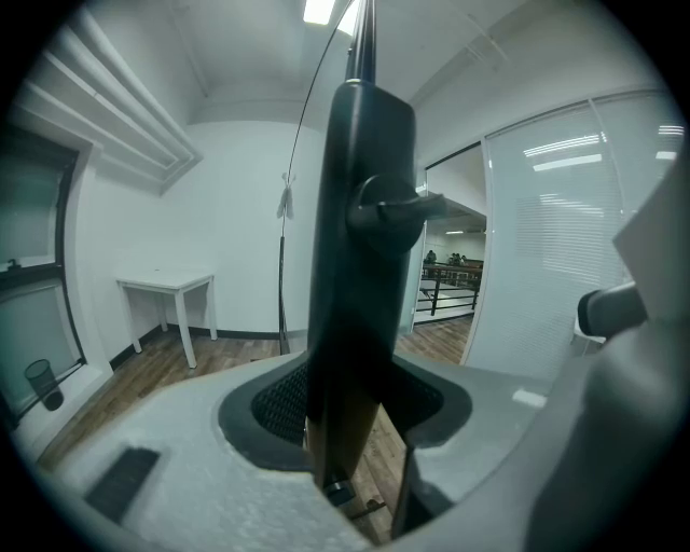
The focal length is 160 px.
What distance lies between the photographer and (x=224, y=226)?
144.5 cm

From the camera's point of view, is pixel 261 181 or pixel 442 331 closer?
pixel 261 181

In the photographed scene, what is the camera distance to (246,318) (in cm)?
163.5

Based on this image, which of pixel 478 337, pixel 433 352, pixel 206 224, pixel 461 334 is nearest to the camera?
pixel 478 337

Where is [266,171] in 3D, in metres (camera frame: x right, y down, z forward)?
(-0.846, -1.091, 1.470)

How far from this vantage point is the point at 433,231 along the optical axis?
2.872 metres

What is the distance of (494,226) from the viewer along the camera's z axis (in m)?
1.127

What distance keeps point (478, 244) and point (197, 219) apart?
17.121ft

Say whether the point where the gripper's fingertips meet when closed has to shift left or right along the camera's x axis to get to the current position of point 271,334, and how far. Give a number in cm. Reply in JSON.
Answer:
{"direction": "left", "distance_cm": 88.1}

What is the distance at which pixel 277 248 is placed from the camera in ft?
5.337

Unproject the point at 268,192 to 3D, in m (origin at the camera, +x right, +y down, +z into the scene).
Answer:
(-0.812, -0.860, 1.515)

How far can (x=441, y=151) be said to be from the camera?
5.374ft

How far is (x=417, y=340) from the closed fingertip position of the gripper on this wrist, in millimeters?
2283

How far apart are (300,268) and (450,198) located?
8.713ft

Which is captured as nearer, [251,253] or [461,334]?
[251,253]

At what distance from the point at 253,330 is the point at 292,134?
7.548 ft

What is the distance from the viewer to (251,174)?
1.431 metres

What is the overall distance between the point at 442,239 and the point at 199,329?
13.725 ft

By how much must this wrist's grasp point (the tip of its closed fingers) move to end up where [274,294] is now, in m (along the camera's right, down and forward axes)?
(-0.792, 0.178, 1.575)

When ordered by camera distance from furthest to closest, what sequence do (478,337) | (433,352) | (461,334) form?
1. (461,334)
2. (433,352)
3. (478,337)

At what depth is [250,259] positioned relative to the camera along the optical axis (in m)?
1.570

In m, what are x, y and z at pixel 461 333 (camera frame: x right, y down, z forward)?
(1.844, 0.956, 2.181)

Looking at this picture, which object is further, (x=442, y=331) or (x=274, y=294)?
(x=442, y=331)

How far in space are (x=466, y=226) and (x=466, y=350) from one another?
9.988 ft

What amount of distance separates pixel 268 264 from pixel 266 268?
0.052m

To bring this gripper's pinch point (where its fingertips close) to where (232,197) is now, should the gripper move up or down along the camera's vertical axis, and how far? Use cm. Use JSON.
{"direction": "up", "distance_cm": 85.8}

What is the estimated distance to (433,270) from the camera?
8.993 ft
